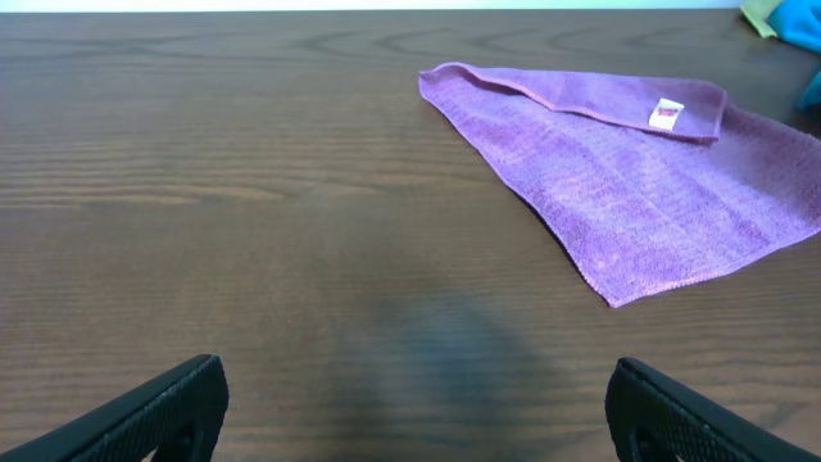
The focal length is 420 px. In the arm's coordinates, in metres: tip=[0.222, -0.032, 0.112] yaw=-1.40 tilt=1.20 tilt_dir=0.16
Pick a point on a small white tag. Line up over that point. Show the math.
Small white tag: pixel (668, 109)
Spot straight below the gripper: below the picture
Offset right in the picture ≈ 0.251 m
Offset up in the picture ≈ 0.319 m
Picture right, in the arm's axes = (cos(yaw), sin(yaw)) = (cos(-1.40), sin(-1.40)) = (0.170, -0.985)
Picture up, in the arm's axes = (-sin(yaw), cos(yaw)) = (0.985, 0.170)
Move = offset right × picture right + offset up × picture up = 0.251 × (0.170, -0.985) + 0.319 × (0.985, 0.170) = (0.357, -0.193) m
Goal = tip + move = (0.222, -0.032) + (0.357, -0.193) = (0.579, -0.225) m
Length of the move = √(0.357² + (-0.193)²) = 0.406 m
Lined up before the move (within 0.02 m)? 0.406 ≥ 0.02, so no
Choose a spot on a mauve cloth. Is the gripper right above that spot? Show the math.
Mauve cloth: pixel (668, 204)
Spot straight below the gripper: below the picture
Offset right in the picture ≈ 0.204 m
Offset up in the picture ≈ 0.195 m
Picture right, in the arm's axes = (cos(yaw), sin(yaw)) = (cos(-1.40), sin(-1.40)) = (0.170, -0.985)
Picture up, in the arm's axes = (-sin(yaw), cos(yaw)) = (0.985, 0.170)
Move = offset right × picture right + offset up × picture up = 0.204 × (0.170, -0.985) + 0.195 × (0.985, 0.170) = (0.227, -0.168) m
Goal = tip + move = (0.222, -0.032) + (0.227, -0.168) = (0.449, -0.200) m
Length of the move = √(0.227² + (-0.168)²) = 0.282 m
Lined up (within 0.02 m)? 0.282 ≥ 0.02, so no
